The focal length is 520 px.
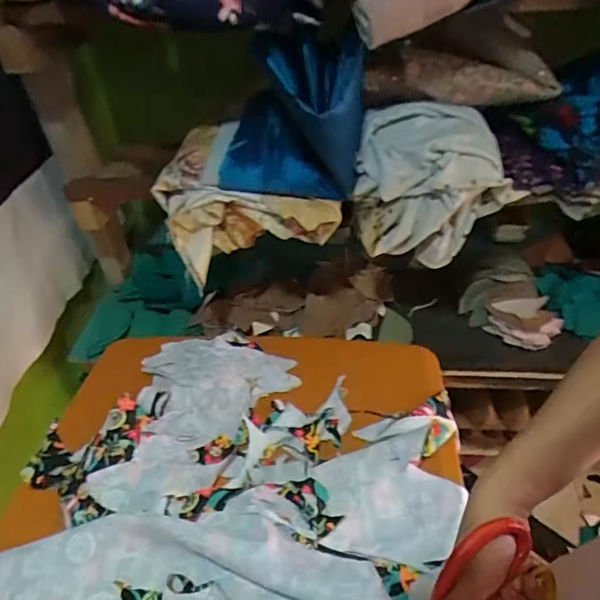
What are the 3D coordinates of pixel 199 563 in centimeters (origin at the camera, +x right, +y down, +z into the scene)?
(-9.3, 24.6, 48.4)

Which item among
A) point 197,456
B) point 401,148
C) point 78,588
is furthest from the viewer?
point 401,148

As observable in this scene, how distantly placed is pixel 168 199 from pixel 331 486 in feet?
1.394

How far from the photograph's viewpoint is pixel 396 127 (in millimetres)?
664

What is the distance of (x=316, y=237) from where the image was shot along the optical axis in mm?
689

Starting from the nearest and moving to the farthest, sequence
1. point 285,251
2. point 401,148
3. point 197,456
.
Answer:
point 197,456
point 401,148
point 285,251

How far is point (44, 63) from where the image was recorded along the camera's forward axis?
70.5 cm

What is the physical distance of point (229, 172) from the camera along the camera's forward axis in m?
0.669

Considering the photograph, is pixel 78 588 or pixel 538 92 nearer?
pixel 78 588

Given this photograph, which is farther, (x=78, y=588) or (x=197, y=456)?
(x=197, y=456)

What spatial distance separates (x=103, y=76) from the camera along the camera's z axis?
2.772 feet

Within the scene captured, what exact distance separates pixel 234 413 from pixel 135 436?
115 millimetres

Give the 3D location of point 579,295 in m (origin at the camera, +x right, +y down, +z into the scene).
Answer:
(0.444, -0.007, 0.823)

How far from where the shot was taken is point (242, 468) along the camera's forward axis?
571 mm

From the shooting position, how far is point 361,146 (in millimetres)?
670

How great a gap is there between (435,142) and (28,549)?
0.608m

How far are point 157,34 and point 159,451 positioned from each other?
486 millimetres

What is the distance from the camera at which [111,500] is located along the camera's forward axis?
54.0cm

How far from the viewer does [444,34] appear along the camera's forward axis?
58.3cm

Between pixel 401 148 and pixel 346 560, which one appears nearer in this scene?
pixel 346 560

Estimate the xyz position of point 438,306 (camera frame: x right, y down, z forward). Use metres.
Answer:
(0.237, 0.011, 0.885)

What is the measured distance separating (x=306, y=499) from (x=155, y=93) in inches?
27.47

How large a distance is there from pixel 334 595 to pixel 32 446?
57.9 centimetres
